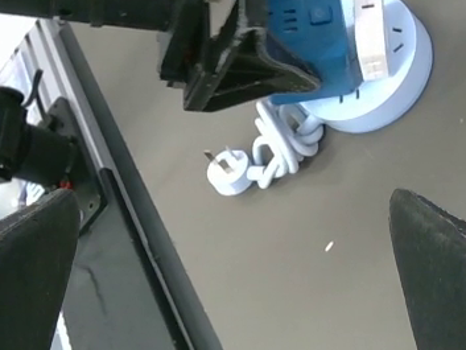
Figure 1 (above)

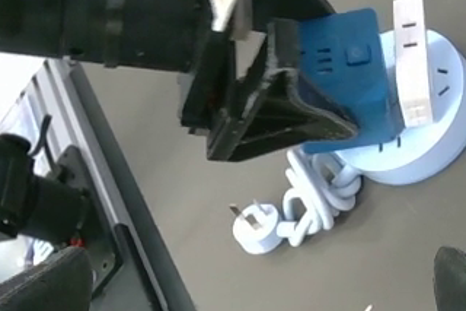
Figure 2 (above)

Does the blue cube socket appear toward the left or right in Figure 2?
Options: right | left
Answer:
right
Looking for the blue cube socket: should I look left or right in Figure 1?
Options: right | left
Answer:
right
